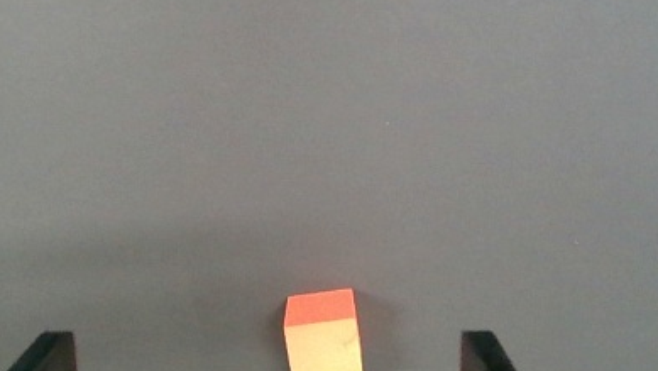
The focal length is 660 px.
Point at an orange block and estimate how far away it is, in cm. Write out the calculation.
Pixel: (322, 319)
Edge pixels: (286, 346), (358, 337)
Apparent size = √((358 - 286)² + (346 - 337)²) = 73 px
True size ≈ 6.2 cm
Distance = focal length × true size / apparent size = 660 × 6.2 / 73 = 56.1 cm
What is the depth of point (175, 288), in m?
0.615
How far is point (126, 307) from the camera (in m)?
0.620
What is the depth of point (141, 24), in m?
0.574
